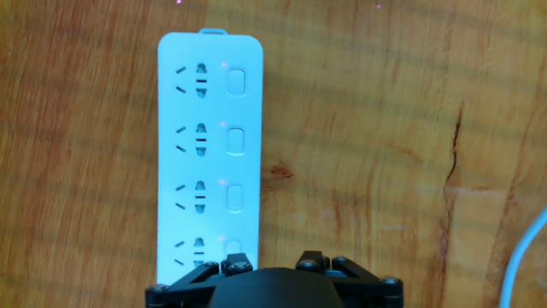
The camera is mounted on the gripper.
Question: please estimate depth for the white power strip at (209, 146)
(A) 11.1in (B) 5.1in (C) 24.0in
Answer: A

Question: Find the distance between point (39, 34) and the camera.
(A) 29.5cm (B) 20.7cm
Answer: A

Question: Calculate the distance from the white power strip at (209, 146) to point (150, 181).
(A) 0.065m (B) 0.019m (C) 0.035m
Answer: A

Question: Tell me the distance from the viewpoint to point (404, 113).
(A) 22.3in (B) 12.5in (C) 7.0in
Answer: B

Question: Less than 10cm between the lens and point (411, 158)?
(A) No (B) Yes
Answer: A

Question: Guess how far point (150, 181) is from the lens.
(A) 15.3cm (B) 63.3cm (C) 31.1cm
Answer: C

